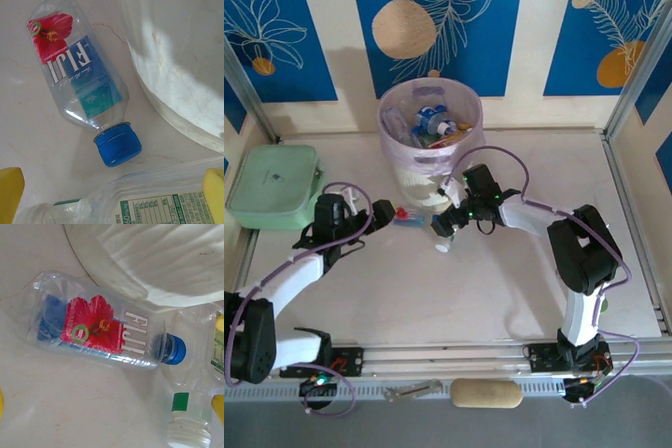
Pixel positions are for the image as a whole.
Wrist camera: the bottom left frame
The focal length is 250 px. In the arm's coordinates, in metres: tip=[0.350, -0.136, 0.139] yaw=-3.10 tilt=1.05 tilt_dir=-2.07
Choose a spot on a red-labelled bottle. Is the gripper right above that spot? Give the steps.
Red-labelled bottle: at (98, 328)
Going straight down, the gripper lands at: (12, 397)
Error right in the picture ≈ 0.037 m
Error up in the picture ≈ 0.047 m
Picture right, in the arm's axes = (cos(yaw), sin(yaw)) = (cos(-3.10), sin(-3.10)) = (-0.999, -0.042)
Picture up, in the arm's axes = (-sin(yaw), cos(yaw)) = (0.042, -0.999)
Move = error right × picture right + error up × picture up = 0.037 × (-0.999, -0.042) + 0.047 × (0.042, -0.999) = (-0.035, -0.049) m
Goal = tip + move = (0.350, -0.136) + (-0.035, -0.049) = (0.315, -0.185) m
Distance to move = √((-0.035)² + (-0.049)²) = 0.060 m
Lined up (within 0.02 m)? 0.060 ≥ 0.02, so no
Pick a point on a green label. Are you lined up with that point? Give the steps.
Green label: at (180, 402)
Going straight down, the gripper lands at: (12, 397)
Error right in the picture ≈ 0.154 m
Error up in the picture ≈ -0.005 m
Picture right, in the arm's axes = (cos(yaw), sin(yaw)) = (cos(-3.10), sin(-3.10)) = (-0.999, -0.042)
Picture up, in the arm's axes = (-sin(yaw), cos(yaw)) = (0.042, -0.999)
Move = error right × picture right + error up × picture up = 0.154 × (-0.999, -0.042) + (-0.005) × (0.042, -0.999) = (-0.154, -0.001) m
Goal = tip + move = (0.350, -0.136) + (-0.154, -0.001) = (0.196, -0.137) m
Distance to move = √((-0.154)² + (-0.001)²) = 0.154 m
Lined up (within 0.02 m)? 0.154 ≥ 0.02, so no
